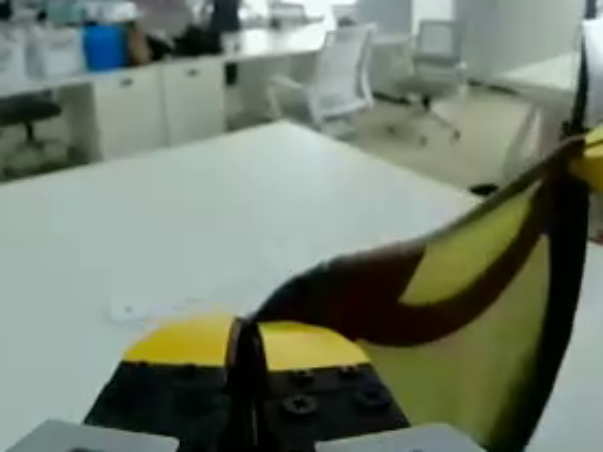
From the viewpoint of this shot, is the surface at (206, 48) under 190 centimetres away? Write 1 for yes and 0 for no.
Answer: 0
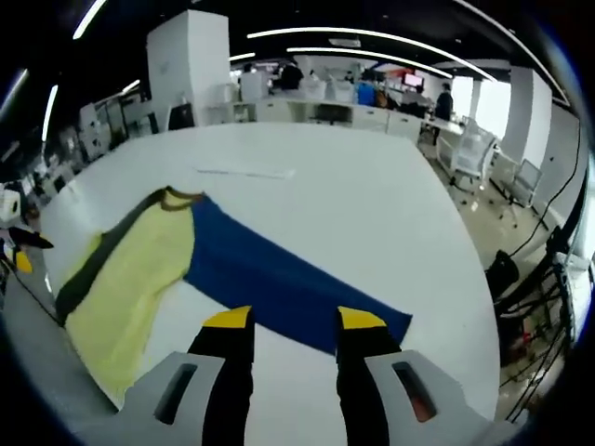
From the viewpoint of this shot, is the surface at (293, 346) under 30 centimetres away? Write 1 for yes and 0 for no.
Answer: 1
